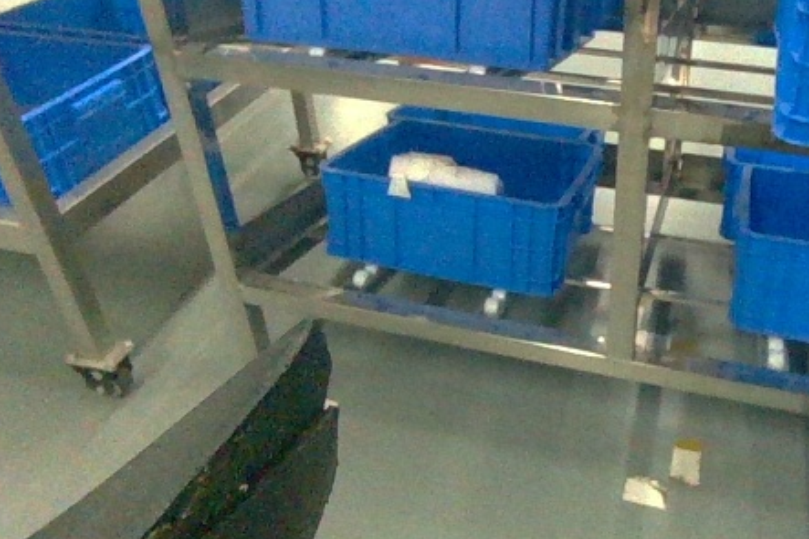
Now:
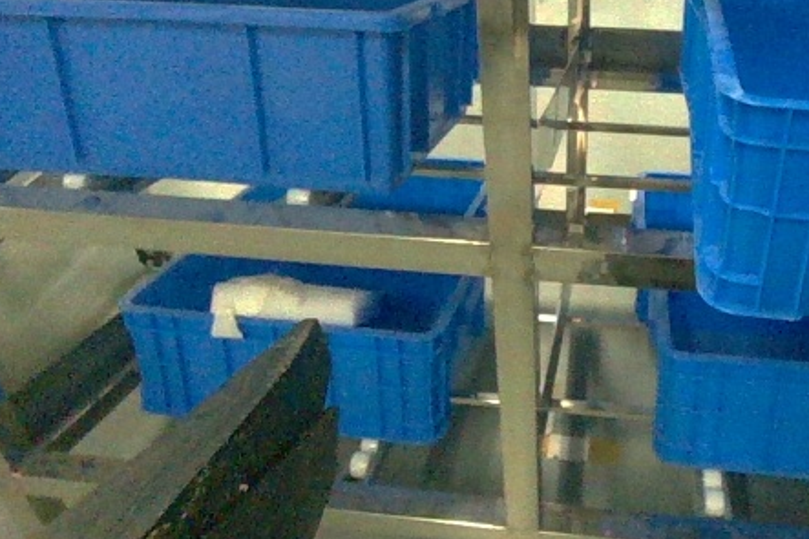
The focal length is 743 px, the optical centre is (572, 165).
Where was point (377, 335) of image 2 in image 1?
[514, 203]
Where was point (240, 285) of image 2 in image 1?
[411, 158]
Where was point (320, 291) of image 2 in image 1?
[469, 170]
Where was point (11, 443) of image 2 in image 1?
[237, 263]
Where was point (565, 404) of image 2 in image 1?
[655, 293]
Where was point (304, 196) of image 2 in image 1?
[481, 71]
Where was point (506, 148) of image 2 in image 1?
[640, 32]
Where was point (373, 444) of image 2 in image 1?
[502, 295]
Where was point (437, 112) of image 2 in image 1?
[579, 23]
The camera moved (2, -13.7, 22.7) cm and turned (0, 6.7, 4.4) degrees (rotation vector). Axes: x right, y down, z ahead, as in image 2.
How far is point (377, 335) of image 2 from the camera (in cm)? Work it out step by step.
Same point in image 1: (514, 203)
Lens distortion: small
Without the rotation = (514, 203) rotated by (0, -6.7, -4.4) degrees = (429, 211)
Disparity in y = 211 - 335 = -124 px
Pixels from centre = 211 - 165 = 46 px
Depth = (focal length · move down - pixels from centre · move ahead) / disparity = (743 · (-13.7) - 46 · 22.7) / (-124) = (-10179.1 - 1044.2) / (-124) = -11223.3 / (-124) = 90.5 cm
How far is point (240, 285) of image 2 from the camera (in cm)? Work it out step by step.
Same point in image 1: (411, 158)
Lens distortion: small
Without the rotation = (411, 158) rotated by (0, -6.7, -4.4) degrees = (317, 174)
Disparity in y = 174 - 285 = -111 px
Pixels from centre = 174 - 165 = 9 px
Depth = (focal length · move down - pixels from centre · move ahead) / disparity = (743 · (-13.7) - 9 · 22.7) / (-111) = (-10179.1 - 204.3) / (-111) = -10383.4 / (-111) = 93.5 cm
